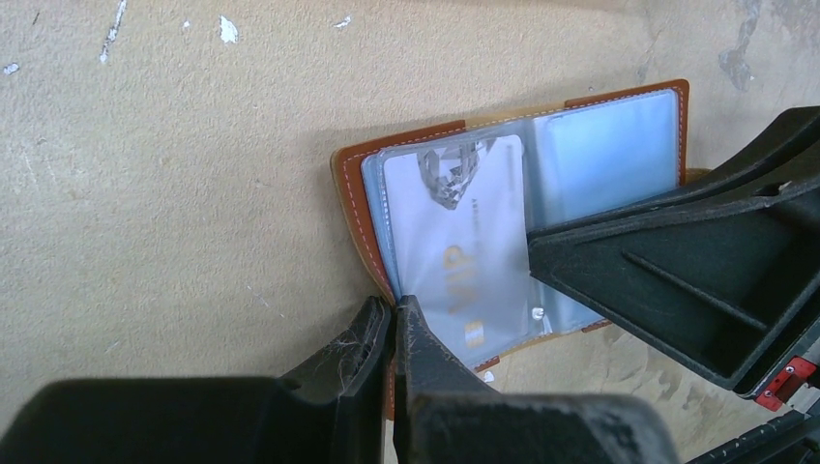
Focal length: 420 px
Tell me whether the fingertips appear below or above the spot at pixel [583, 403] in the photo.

In the photo, the fingertips are above the spot at pixel [583, 403].

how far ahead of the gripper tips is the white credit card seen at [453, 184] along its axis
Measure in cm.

The white credit card seen at [453, 184]: 2.8 centimetres.

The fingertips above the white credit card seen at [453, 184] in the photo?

No.

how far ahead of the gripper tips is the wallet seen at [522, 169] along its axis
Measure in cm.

The wallet seen at [522, 169]: 4.0 centimetres.

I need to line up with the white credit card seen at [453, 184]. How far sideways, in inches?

Probably 0.8 inches right.

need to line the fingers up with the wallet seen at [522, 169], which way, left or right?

Pretty sure it's right.

